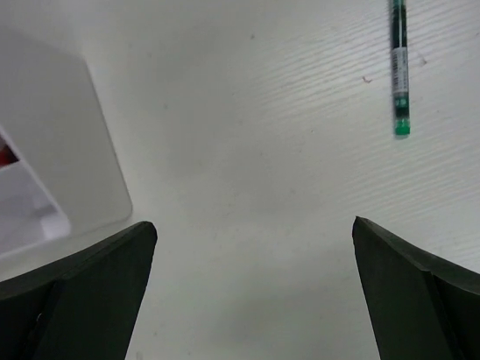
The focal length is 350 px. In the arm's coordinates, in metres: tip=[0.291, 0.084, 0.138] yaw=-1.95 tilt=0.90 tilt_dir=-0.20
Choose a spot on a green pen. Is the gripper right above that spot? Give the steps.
Green pen: at (400, 58)
Where the gripper would land: (293, 209)
Offset right in the image ≈ 0.076 m
Offset up in the image ≈ 0.103 m
Image right, in the arm's axes = (cos(yaw), sin(yaw)) = (cos(-1.95), sin(-1.95)) = (-0.370, -0.929)
Image up, in the arm's axes = (-sin(yaw), cos(yaw)) = (0.929, -0.370)
Move = offset right * image right + offset up * image up = 0.076 * (-0.370, -0.929) + 0.103 * (0.929, -0.370) = (0.068, -0.109) m
New position = tip + move = (0.291, 0.084) + (0.068, -0.109) = (0.359, -0.025) m
Distance to move = sqrt(0.068^2 + (-0.109)^2) = 0.128 m
Lined up (within 0.02 m)? 0.128 >= 0.02, so no
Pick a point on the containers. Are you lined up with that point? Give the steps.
Containers: at (71, 145)
Where the gripper would land: (293, 209)
Offset right in the image ≈ -0.145 m
Offset up in the image ≈ 0.047 m
Image right, in the arm's axes = (cos(yaw), sin(yaw)) = (cos(-1.95), sin(-1.95)) = (-0.370, -0.929)
Image up, in the arm's axes = (-sin(yaw), cos(yaw)) = (0.929, -0.370)
Move = offset right * image right + offset up * image up = -0.145 * (-0.370, -0.929) + 0.047 * (0.929, -0.370) = (0.097, 0.117) m
New position = tip + move = (0.291, 0.084) + (0.097, 0.117) = (0.388, 0.201) m
Distance to move = sqrt(0.097^2 + 0.117^2) = 0.152 m
Lined up (within 0.02 m)? 0.152 >= 0.02, so no
